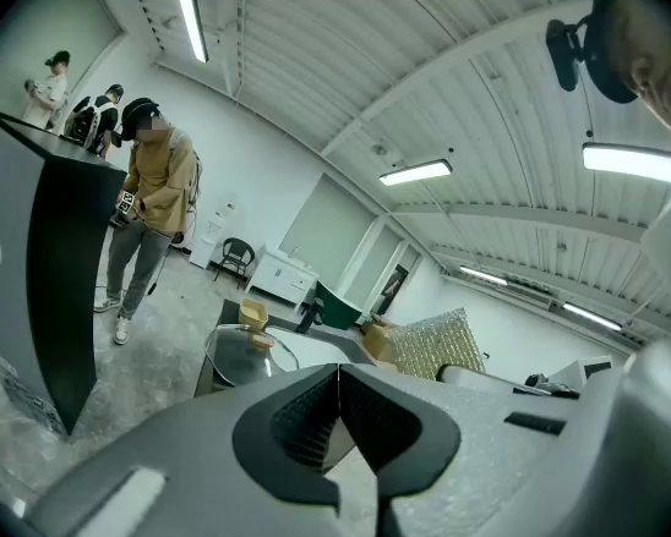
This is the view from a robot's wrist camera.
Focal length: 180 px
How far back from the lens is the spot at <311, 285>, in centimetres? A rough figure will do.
339 cm

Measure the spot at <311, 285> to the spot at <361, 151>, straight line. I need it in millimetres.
2497 mm

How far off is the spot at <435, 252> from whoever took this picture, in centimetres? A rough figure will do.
454 cm

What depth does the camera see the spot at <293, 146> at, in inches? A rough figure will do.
118 in

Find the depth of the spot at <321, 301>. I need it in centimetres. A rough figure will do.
90 cm

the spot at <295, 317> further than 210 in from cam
No

